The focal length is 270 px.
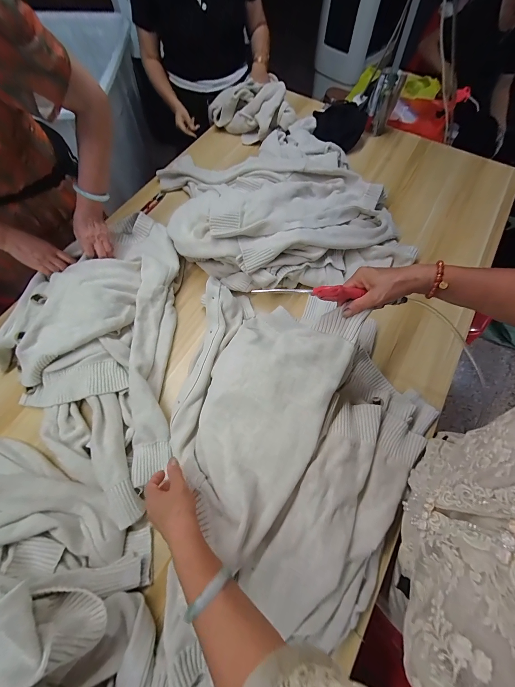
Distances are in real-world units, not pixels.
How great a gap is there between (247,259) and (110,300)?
315 mm

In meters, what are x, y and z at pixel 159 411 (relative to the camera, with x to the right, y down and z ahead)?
(-0.197, 0.138, 0.533)

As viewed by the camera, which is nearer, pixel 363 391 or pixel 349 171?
pixel 363 391

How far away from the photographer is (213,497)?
427mm

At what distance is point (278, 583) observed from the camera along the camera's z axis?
15.73 inches

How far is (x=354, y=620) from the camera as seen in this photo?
1.358 ft

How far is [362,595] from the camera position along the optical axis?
427 millimetres

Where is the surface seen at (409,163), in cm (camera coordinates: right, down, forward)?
(52.0, -61.5, 90.6)

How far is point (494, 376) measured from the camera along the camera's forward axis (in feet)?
4.34

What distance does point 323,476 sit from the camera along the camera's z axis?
0.43m

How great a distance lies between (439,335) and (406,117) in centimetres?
88.5

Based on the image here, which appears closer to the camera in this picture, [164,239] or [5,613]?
[5,613]

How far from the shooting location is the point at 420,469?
17.85 inches

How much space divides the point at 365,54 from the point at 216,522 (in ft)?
7.88

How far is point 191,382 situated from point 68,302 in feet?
0.99

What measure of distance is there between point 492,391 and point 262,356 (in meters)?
1.41

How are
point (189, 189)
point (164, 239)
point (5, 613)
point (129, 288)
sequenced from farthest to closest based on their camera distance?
point (189, 189) > point (164, 239) > point (129, 288) > point (5, 613)

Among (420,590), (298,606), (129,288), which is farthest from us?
(129,288)

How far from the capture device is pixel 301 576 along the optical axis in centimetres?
40.5

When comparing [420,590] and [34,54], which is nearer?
[420,590]

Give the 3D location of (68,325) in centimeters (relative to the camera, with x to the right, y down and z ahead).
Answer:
(-38.2, -3.7, 53.6)

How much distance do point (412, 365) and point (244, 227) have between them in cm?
53.9

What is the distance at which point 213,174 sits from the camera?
77.2cm
